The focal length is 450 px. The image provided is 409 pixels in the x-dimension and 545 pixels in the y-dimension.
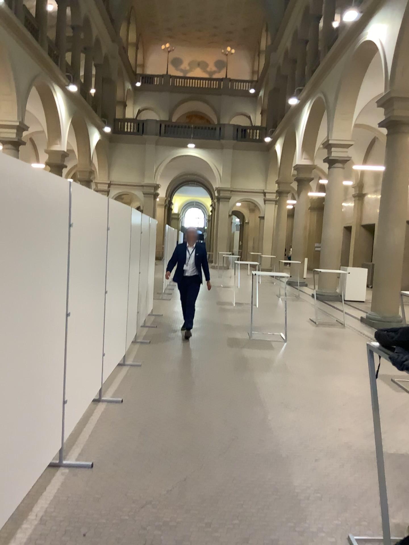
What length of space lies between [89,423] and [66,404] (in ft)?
1.84

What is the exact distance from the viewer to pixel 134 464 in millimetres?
3160

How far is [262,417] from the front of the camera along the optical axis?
13.5 feet

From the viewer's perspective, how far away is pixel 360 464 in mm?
3318

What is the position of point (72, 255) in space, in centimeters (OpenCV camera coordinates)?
(-91, -8, 314)

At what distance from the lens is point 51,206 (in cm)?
266

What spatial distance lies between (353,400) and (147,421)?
216cm

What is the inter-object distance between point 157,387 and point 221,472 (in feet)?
5.88

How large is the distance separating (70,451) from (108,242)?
1910 millimetres

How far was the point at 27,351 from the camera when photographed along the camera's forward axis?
94.6 inches

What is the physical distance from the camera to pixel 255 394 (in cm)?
469

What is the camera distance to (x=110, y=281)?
453 cm

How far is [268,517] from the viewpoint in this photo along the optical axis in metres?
2.63

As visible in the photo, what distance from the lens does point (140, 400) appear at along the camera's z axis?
439cm

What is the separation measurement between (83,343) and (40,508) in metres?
1.25

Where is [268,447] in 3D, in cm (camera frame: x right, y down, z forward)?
(50, 140, 351)

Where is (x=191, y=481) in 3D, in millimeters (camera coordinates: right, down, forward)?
(-79, 1410, 2977)

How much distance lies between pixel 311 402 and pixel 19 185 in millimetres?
3499
